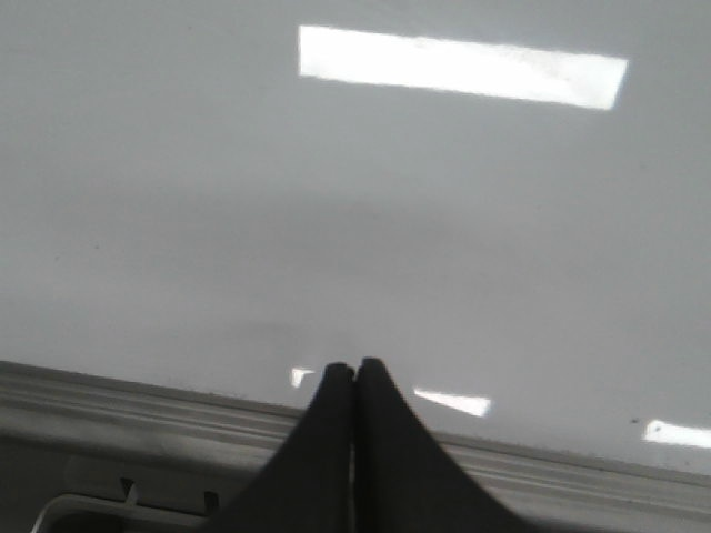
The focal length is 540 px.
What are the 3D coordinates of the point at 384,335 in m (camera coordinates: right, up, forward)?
(0.009, -0.029, 0.197)

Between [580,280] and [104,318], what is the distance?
0.171 m

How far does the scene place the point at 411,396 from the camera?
0.200m

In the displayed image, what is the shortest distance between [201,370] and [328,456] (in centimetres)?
13.5

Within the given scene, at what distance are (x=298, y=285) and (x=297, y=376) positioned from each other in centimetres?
3.4

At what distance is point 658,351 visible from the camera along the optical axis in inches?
7.65

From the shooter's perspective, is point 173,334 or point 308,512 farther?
point 173,334

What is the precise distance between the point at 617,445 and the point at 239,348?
0.142 meters

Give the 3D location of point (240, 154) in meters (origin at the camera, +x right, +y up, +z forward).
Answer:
(-0.042, 0.035, 0.190)

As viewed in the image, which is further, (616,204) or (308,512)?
(616,204)

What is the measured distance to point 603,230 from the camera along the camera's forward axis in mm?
189

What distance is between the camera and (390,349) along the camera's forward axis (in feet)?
0.649

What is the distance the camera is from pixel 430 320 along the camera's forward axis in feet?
0.642

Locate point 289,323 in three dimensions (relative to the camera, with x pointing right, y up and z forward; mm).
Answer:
(-26, -25, 198)

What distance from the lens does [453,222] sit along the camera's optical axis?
0.191 metres

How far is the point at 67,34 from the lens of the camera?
0.603ft

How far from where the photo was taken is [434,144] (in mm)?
187

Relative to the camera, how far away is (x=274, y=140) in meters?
0.189

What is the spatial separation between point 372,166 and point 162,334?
98 millimetres

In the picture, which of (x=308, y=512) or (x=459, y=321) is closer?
(x=308, y=512)

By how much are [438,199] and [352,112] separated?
0.138 ft
